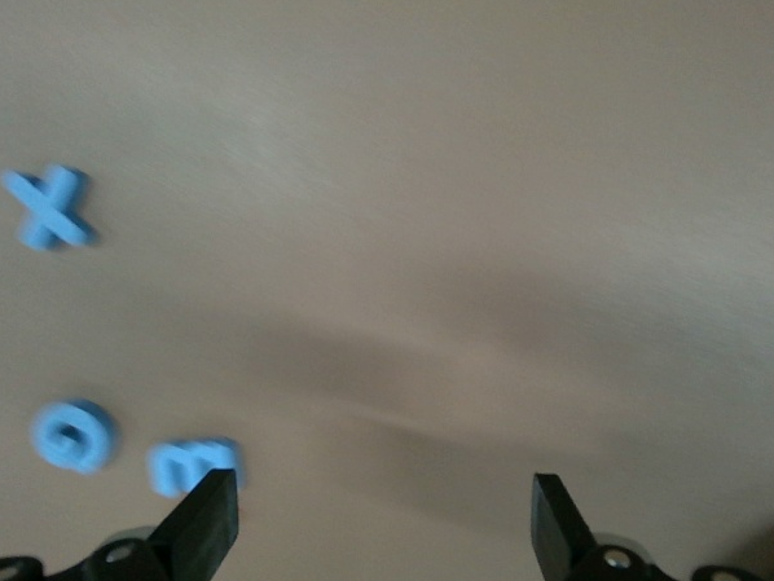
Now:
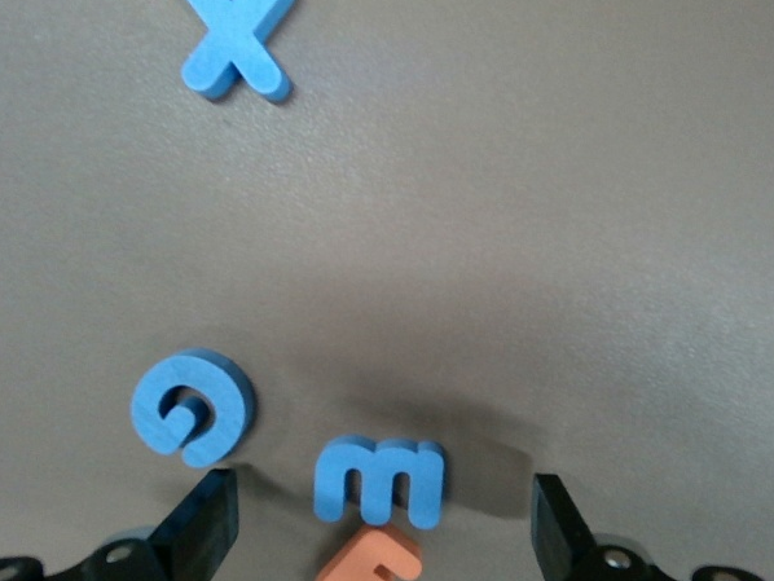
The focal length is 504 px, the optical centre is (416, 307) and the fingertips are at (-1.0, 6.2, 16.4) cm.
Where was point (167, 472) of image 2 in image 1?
[66, 480]
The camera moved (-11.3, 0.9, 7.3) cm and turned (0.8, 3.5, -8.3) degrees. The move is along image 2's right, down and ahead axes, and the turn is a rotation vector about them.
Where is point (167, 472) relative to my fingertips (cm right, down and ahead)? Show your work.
Same point in image 1: (66, 480)
Lens distortion: small
With the camera's turn undone = (66, 480) rotated by (-0.8, -3.5, 8.3) degrees = (-7, 439)
Disparity in x = -7 − 167 = -174 px
Pixels from centre = -7 − 416 = -423 px
Depth = (focal length × move right − pixels from centre × move ahead) / disparity = (504 × (-11.3) − (-423) × 7.3) / (-174) = (-5695.2 − (-3087.9)) / (-174) = -2607.3 / (-174) = 15.0 cm
Right of the camera = (x − centre x) × depth / focal length = (167 − 416) × 15.0 / 504 = -7.4 cm
Down from the camera = (y − centre y) × depth / focal length = (472 − 307) × 15.0 / 504 = 4.9 cm
From the fingertips = (right, down, depth) − fingertips = (-7.4, 4.9, 15.0) − (-1.0, 6.2, 16.4) = (-6.4, -1.3, -1.4) cm
Would closing now pinch that exact spot? no
